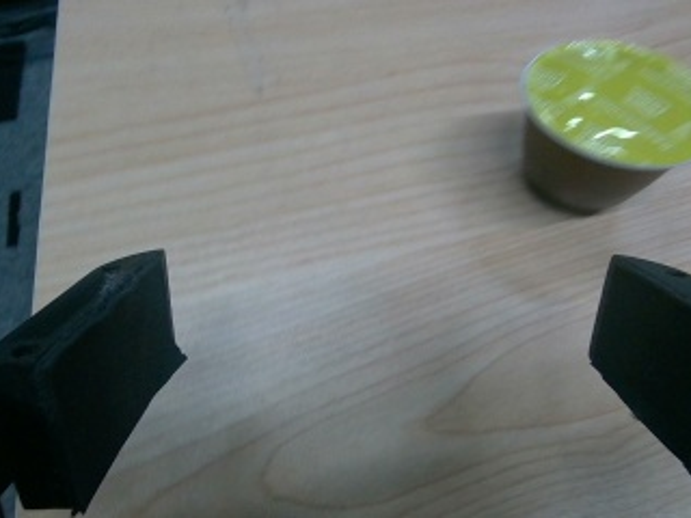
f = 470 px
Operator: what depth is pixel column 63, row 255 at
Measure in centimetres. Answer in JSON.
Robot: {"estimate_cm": 14.4}
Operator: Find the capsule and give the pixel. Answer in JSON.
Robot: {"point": [618, 121]}
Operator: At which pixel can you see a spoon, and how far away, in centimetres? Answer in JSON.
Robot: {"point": null, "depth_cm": null}
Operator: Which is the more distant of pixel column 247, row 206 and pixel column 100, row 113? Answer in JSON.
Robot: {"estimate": "pixel column 100, row 113"}
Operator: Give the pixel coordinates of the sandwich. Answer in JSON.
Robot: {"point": null}
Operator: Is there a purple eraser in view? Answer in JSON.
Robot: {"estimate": false}
